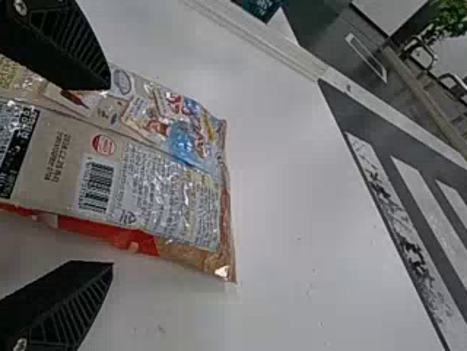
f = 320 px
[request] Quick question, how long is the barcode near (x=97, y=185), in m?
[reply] ~0.029 meters
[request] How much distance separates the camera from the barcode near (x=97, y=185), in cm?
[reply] ~19.2 centimeters
